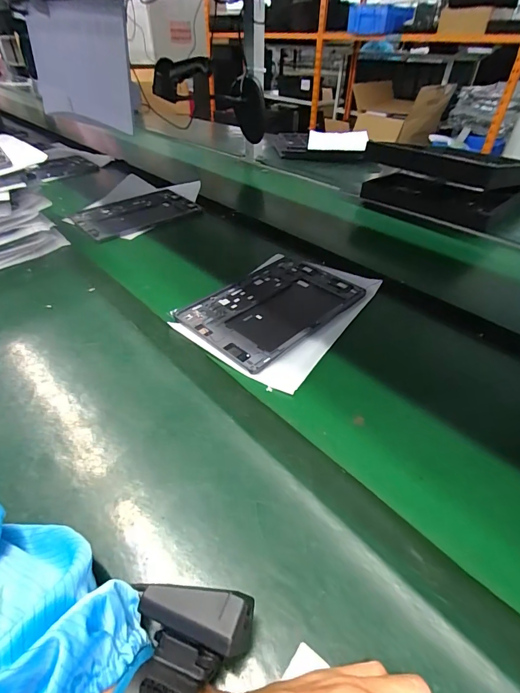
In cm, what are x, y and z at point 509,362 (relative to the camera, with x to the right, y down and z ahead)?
(33.5, 2.1, 48.7)

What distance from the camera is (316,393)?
416mm

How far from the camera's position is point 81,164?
1184mm

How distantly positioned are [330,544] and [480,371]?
0.350 metres

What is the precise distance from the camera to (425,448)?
0.367m

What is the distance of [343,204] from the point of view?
3.038ft

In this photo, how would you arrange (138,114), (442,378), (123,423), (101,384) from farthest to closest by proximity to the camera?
(138,114) → (442,378) → (101,384) → (123,423)

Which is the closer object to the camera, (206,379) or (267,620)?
(267,620)

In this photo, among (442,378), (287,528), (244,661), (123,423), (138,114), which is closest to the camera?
(244,661)

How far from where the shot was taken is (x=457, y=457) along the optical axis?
360 mm

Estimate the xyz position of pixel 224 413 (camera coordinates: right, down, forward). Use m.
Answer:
(-0.038, 0.071, 0.387)

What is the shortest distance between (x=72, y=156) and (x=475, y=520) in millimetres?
1447

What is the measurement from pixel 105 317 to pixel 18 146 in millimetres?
398

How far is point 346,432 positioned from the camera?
0.381 meters

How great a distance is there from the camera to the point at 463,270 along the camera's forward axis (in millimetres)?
737

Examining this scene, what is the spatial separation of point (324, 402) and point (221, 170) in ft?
3.622

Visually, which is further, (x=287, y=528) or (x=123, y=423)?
(x=123, y=423)

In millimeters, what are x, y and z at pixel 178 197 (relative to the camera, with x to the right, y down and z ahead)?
(-204, -373, 910)

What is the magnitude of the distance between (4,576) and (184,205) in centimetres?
81.9

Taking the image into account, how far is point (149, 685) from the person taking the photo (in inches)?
7.46

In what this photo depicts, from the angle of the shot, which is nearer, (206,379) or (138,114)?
(206,379)

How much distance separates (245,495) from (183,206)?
2.457 feet

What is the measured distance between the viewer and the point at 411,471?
0.351 meters
